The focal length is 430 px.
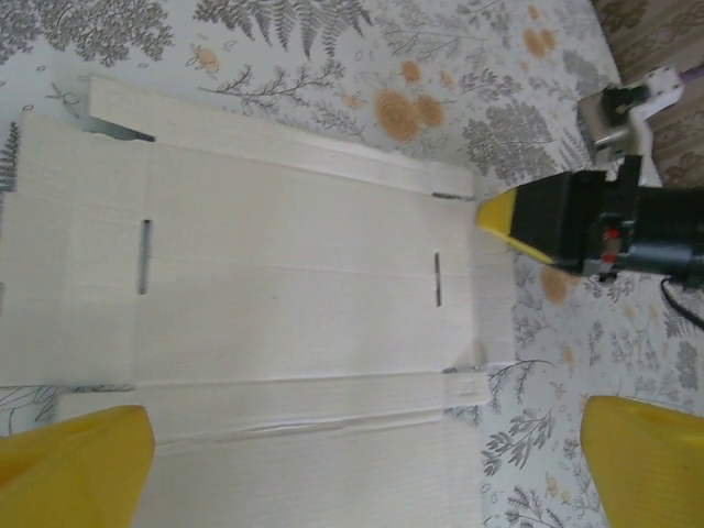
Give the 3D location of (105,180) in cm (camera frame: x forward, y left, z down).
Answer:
(22.4, 13.2, -4.4)

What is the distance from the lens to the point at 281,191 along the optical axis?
0.28 m

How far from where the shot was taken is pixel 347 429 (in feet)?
0.86

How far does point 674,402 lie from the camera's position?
0.48 m

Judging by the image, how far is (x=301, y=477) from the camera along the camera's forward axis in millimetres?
240

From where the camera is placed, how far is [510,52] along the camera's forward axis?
481 mm

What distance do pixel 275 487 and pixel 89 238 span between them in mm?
163

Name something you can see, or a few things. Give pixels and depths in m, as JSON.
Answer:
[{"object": "sheet", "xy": [275, 275], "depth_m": 0.262}]

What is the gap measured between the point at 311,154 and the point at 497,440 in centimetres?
25.5

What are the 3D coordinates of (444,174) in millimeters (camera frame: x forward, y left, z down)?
(369, -77, -78)

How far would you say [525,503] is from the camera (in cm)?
32.5

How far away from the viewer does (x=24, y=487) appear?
6.2 centimetres

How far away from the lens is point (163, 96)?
252 mm

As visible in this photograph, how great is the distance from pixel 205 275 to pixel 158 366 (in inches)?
2.12

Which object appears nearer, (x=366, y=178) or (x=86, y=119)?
(x=86, y=119)

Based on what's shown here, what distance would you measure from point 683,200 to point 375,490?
255mm

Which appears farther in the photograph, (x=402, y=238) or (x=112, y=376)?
(x=402, y=238)

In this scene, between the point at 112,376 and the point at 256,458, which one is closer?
the point at 112,376
